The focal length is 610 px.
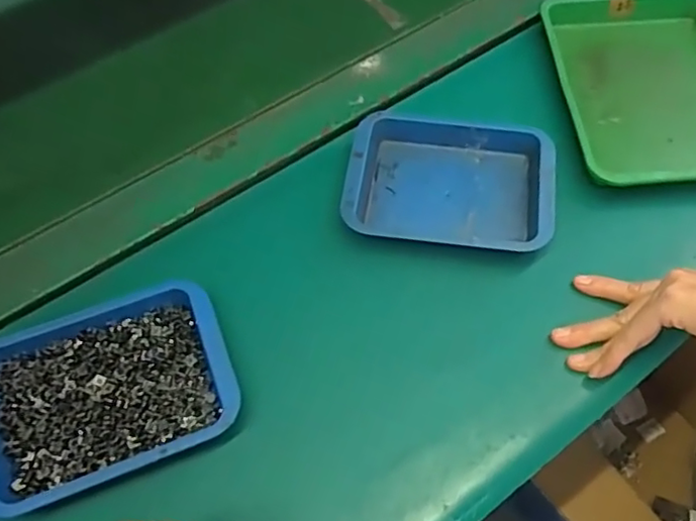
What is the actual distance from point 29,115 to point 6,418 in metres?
0.272

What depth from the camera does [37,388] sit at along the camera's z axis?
40.7 centimetres

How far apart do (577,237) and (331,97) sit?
238mm

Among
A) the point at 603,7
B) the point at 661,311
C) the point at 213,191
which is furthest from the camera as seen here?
the point at 603,7

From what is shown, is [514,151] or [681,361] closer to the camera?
[514,151]

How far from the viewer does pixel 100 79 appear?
58.6cm

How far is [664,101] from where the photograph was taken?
0.516 m

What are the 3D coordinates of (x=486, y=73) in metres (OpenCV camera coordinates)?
(0.126, -0.164, 0.545)

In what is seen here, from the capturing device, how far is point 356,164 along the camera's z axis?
0.478 meters

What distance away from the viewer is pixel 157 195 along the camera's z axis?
1.640 feet

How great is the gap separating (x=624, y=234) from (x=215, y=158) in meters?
0.334

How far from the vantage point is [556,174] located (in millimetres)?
481

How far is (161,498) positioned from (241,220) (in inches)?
8.03

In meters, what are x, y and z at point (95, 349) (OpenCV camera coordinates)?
(-0.164, 0.062, 0.420)

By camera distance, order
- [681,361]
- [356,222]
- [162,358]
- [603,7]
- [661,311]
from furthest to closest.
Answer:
[681,361]
[603,7]
[356,222]
[162,358]
[661,311]

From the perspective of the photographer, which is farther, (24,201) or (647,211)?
(24,201)

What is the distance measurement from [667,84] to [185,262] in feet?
1.432

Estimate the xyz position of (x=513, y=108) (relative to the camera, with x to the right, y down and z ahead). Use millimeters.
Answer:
(145, -129, 521)

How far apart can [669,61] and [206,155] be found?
41.6cm

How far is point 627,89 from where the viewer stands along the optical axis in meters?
0.527

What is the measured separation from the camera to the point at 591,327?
40.2cm

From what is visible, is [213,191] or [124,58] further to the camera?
[124,58]

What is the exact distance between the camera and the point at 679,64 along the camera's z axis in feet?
1.752
